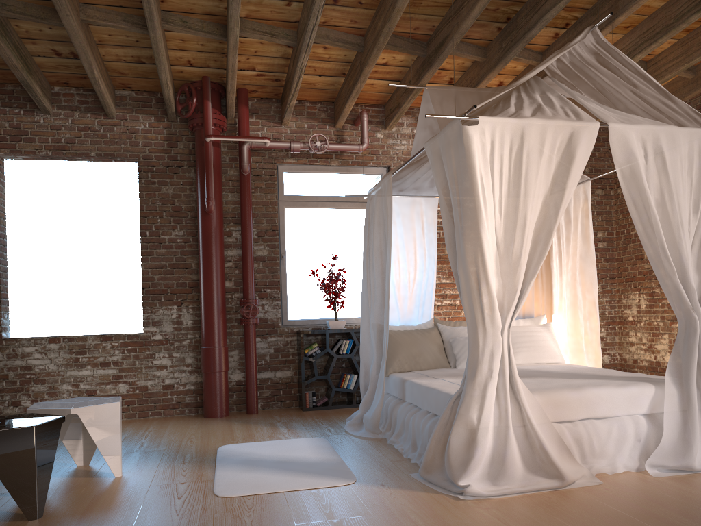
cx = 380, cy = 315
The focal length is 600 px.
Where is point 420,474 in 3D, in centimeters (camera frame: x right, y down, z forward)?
(24, 95, 360)

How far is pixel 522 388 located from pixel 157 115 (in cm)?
486

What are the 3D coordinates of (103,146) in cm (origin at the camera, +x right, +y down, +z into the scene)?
(-283, -171, 614)

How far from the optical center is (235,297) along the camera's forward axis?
254 inches

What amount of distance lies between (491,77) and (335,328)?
2.93 meters

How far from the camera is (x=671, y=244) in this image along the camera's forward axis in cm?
375

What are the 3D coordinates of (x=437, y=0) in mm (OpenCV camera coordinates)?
(445, -2507, 4809)

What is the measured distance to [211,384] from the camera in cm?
610

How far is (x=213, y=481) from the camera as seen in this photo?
12.3ft

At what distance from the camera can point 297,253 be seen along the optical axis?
6.73 metres

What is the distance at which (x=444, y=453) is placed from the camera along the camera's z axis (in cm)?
351

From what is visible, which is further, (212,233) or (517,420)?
(212,233)

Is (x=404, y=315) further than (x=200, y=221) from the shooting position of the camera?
No

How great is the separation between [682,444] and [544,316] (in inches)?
97.7

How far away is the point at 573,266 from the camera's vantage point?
5488 mm

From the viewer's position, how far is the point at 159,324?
20.6 ft

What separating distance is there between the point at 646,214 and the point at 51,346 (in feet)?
18.0

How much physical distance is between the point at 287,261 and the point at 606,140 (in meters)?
4.32

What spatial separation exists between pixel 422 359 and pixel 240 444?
168cm

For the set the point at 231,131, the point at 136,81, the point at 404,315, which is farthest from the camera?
the point at 231,131

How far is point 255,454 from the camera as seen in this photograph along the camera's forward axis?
14.4ft

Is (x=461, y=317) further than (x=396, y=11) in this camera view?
Yes

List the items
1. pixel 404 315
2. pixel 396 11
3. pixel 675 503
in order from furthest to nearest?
1. pixel 404 315
2. pixel 396 11
3. pixel 675 503
